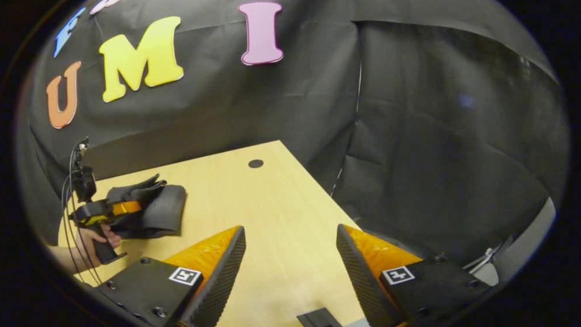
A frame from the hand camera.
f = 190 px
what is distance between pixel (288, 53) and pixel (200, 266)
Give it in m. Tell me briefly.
The 3D distance between pixel (288, 53) and pixel (200, 266) comes to 0.719 m.

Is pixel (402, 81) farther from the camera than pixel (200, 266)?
yes

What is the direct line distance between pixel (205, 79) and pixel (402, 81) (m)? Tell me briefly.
The distance of pixel (205, 79) from pixel (402, 81) is about 0.715 m.

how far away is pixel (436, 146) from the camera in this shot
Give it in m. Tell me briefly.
Pixel (436, 146) has a depth from the camera of 0.553 m.

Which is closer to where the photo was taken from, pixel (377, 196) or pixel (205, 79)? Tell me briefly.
Of pixel (205, 79) and pixel (377, 196), the one nearer the lens is pixel (205, 79).

